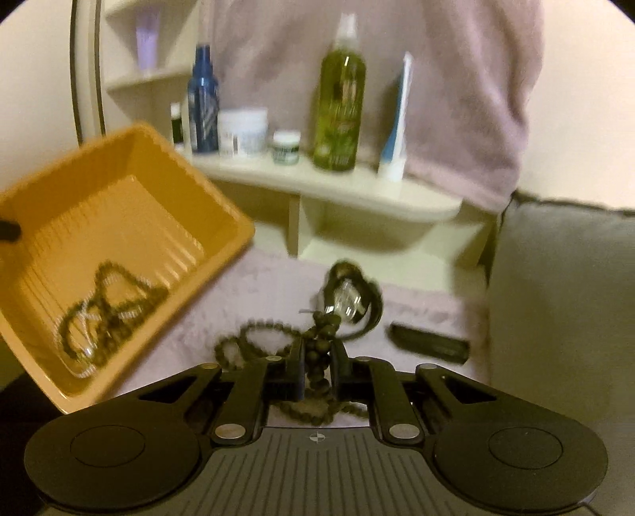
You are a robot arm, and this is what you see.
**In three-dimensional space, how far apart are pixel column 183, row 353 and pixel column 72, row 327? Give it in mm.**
118mm.

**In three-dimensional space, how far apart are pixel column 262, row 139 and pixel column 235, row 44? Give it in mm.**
145mm.

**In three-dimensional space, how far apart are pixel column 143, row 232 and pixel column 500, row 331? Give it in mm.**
388mm.

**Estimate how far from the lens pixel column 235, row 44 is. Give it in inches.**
11in.

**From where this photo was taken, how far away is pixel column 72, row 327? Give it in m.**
0.21m.

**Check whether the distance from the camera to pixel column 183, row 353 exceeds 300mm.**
No.

